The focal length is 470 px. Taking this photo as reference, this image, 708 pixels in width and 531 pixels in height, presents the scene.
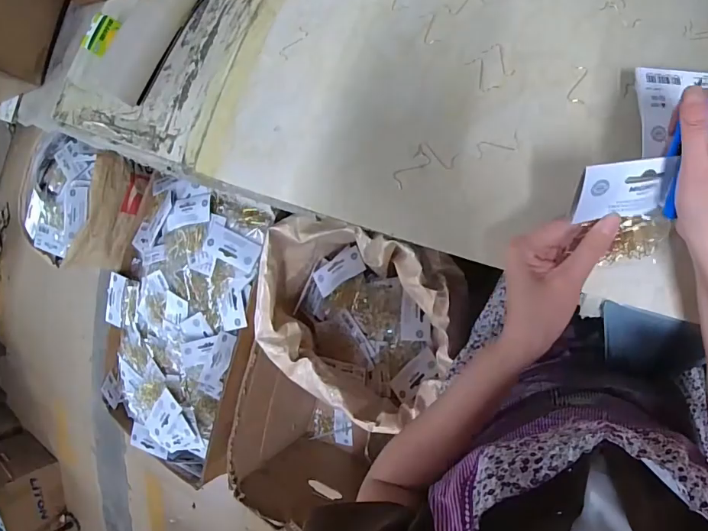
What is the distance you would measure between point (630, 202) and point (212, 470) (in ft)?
2.87

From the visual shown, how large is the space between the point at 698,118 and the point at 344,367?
695 mm

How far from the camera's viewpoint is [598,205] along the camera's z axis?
0.27 metres

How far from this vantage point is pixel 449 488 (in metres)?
0.30

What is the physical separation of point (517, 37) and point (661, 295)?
274 mm

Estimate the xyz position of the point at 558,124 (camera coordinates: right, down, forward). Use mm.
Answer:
(175, -125, 368)

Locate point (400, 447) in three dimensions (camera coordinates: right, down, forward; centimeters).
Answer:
(3.1, 15.4, 38.1)

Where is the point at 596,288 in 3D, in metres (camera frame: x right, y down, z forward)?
(0.204, 0.021, 0.359)

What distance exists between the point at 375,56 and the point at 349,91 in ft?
0.14

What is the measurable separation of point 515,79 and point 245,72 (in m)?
0.30

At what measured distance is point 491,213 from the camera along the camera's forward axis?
391 mm

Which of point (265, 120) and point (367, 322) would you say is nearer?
point (265, 120)

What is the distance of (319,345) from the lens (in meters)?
0.86

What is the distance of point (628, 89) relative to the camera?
343 mm

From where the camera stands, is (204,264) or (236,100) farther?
(204,264)

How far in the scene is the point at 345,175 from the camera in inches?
17.36

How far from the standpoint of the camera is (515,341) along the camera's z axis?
321mm

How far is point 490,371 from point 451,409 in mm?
50

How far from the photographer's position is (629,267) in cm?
33.7

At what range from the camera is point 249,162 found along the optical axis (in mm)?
485
